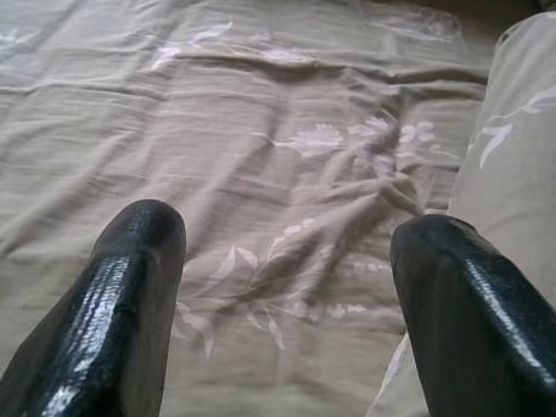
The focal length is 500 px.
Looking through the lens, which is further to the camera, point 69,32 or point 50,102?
point 69,32

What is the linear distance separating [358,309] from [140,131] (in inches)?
11.33

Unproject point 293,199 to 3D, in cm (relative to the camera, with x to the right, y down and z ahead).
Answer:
(1.6, -0.8, 48.2)

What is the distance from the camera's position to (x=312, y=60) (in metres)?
0.631

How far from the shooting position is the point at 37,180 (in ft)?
1.469

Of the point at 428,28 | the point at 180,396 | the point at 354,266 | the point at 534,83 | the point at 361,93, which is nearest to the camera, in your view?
the point at 180,396

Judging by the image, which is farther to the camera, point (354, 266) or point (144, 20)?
point (144, 20)

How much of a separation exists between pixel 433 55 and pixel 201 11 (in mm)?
326

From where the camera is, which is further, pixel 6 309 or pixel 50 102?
pixel 50 102

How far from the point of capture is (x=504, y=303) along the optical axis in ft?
0.225

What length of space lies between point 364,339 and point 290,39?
42.8 centimetres

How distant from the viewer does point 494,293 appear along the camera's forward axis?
7.0cm

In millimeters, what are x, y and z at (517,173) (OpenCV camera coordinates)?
(204, -30, 421)

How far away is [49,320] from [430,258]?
63mm

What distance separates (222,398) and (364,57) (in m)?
0.476

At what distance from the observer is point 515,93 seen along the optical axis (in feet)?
1.709

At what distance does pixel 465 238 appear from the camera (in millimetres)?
86

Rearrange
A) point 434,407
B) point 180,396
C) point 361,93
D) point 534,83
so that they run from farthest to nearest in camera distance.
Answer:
point 361,93 → point 534,83 → point 180,396 → point 434,407

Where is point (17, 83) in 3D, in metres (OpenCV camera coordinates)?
(-0.292, -0.141, 0.532)

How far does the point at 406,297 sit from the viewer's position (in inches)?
3.94

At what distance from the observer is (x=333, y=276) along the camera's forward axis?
425 mm

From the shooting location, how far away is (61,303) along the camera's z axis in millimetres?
66

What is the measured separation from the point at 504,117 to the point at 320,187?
19.9 centimetres
